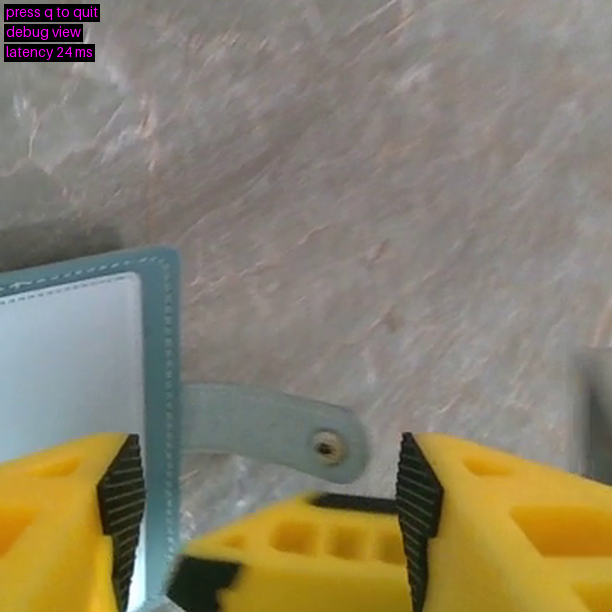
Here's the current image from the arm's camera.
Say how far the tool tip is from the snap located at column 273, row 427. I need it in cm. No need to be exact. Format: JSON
{"value_cm": 10}
